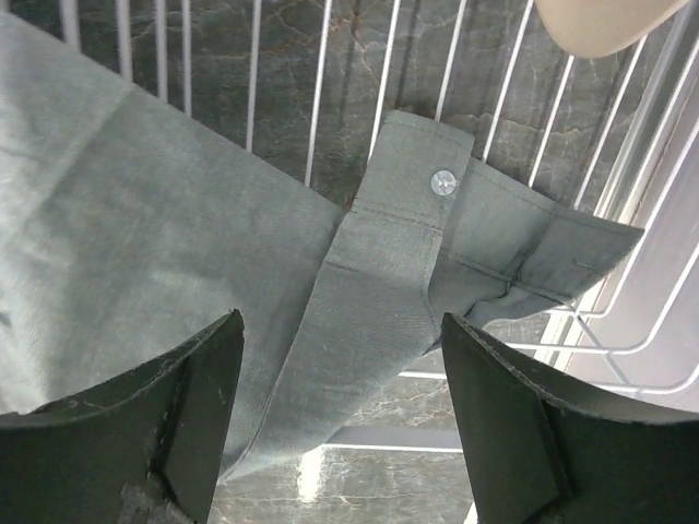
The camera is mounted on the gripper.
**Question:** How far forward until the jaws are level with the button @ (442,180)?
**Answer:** 3.5 in

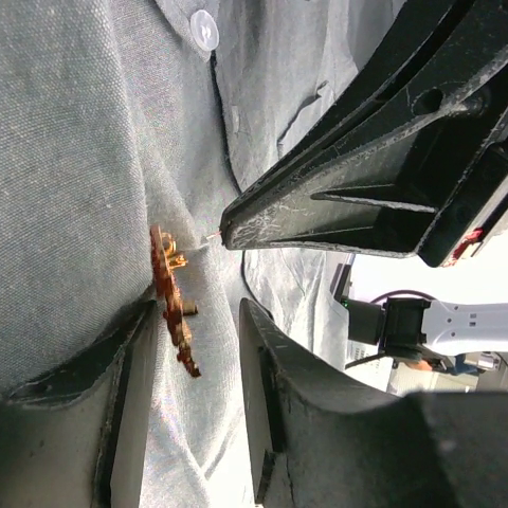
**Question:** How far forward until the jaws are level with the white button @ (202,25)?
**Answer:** 2.3 in

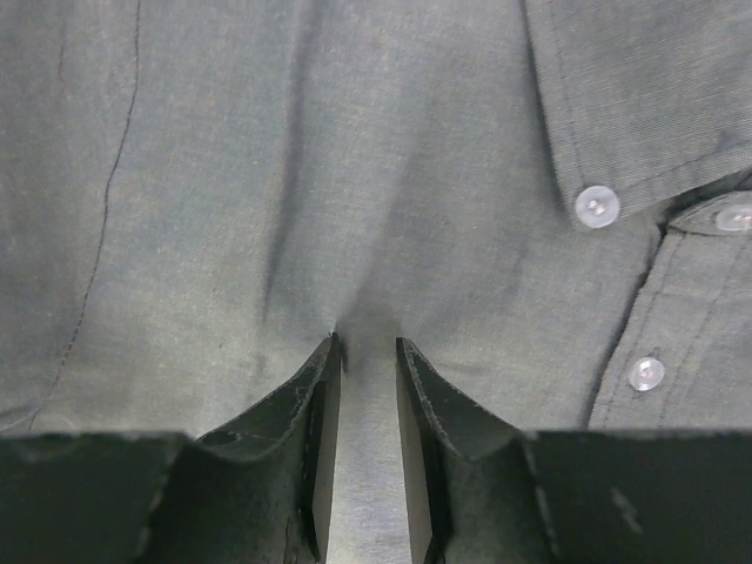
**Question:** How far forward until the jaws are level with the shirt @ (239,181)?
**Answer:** 1.3 in

